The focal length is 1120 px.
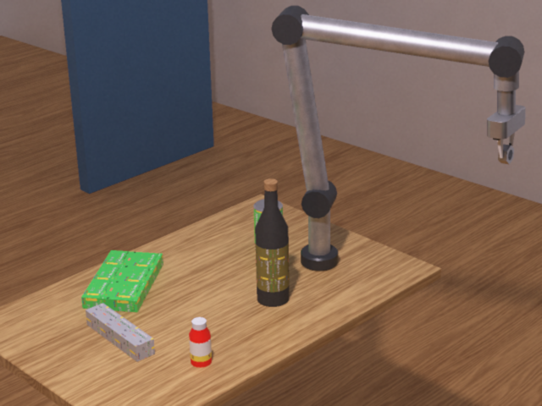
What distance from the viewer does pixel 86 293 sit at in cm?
258.4

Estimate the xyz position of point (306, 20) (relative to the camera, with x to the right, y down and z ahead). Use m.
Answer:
(0.078, -0.407, 2.486)

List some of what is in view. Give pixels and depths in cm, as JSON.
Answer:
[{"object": "bottle", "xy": [200, 343], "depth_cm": 232.8}]

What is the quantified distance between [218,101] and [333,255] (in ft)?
11.440

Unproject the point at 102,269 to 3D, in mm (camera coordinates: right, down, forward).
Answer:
(-405, 160, 2685)

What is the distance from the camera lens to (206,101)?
542.0cm

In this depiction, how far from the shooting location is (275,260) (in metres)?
2.522

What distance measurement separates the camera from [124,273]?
266.5 centimetres

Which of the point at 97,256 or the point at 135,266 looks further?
the point at 97,256

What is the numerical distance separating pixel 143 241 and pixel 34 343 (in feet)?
7.204

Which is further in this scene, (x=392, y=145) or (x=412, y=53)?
(x=392, y=145)

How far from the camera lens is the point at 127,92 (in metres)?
5.053

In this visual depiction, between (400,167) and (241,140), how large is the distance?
2.771ft

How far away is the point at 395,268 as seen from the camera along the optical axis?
272.8cm

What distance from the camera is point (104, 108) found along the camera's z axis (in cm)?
498.7

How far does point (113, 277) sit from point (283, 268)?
419 millimetres

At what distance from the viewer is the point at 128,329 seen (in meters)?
2.421

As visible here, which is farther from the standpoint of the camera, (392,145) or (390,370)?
(392,145)
